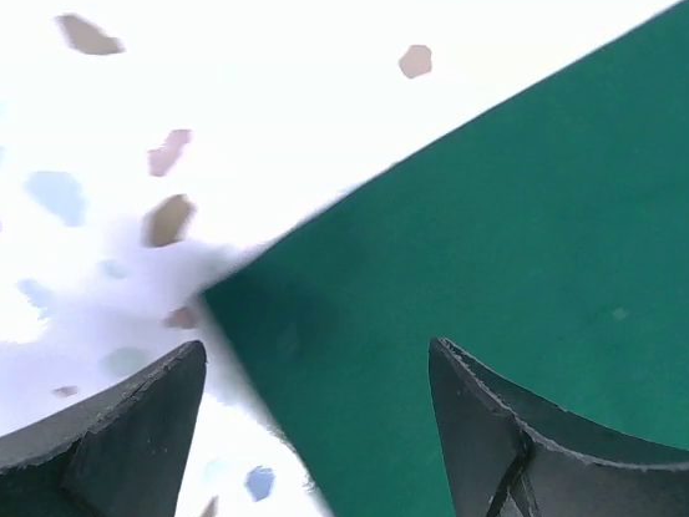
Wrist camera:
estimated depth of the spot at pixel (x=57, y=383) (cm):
15.2
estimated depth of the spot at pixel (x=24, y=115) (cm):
14.2
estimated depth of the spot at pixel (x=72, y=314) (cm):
15.2
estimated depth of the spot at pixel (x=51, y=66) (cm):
14.3
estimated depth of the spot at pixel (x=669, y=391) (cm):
26.3
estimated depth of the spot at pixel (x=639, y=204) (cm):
24.0
